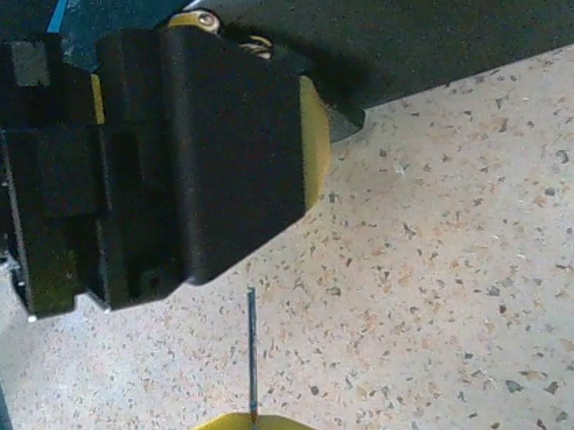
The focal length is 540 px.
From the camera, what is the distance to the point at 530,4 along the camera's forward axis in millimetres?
149

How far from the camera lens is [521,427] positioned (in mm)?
140

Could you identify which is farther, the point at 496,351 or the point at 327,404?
the point at 327,404

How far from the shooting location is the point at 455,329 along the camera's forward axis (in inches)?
6.37

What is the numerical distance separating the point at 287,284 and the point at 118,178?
0.368ft

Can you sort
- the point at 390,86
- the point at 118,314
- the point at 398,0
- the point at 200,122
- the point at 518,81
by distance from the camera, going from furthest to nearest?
1. the point at 118,314
2. the point at 390,86
3. the point at 518,81
4. the point at 398,0
5. the point at 200,122

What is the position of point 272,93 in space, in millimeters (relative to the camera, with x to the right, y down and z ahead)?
(-4, -30, 134)

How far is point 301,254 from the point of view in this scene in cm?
21.8

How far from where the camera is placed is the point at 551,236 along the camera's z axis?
0.151 metres

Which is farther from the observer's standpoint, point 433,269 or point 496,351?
point 433,269

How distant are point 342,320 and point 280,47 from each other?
96 mm

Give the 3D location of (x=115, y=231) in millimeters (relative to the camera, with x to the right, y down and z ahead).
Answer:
(-39, 4, 118)

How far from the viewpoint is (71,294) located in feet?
0.380

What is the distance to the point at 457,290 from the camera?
16.5cm

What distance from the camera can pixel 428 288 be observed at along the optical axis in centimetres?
17.2

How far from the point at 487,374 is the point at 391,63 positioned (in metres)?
0.101

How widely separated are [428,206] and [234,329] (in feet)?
0.336
